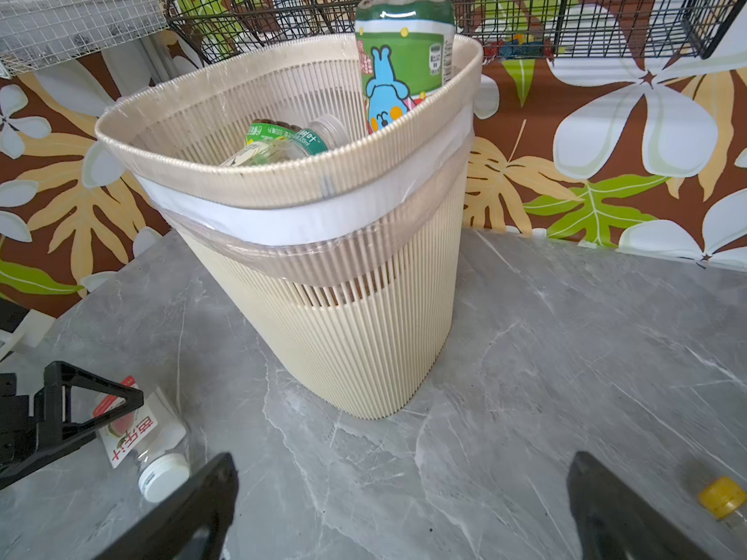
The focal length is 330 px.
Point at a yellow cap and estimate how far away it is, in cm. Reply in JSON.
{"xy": [723, 495], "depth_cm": 25.9}
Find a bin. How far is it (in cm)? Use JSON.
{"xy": [323, 239], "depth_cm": 18.0}
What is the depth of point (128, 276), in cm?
60.9
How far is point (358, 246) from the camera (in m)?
0.193
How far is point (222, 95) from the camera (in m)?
0.317
